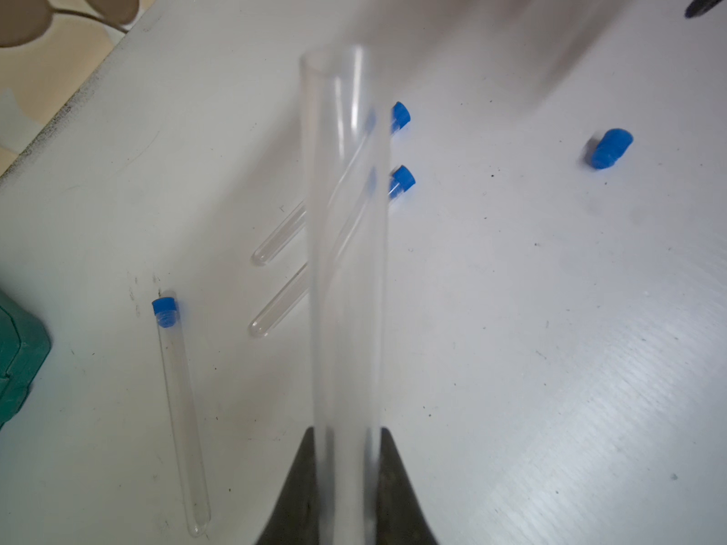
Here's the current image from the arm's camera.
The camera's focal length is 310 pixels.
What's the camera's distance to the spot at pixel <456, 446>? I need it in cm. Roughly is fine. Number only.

19

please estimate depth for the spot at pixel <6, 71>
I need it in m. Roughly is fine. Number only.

0.31

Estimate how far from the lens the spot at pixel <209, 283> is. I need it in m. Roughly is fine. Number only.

0.25

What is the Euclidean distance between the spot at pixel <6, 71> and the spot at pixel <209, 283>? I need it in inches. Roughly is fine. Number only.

13

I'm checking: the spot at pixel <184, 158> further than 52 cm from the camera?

No

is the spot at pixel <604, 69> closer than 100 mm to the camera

No

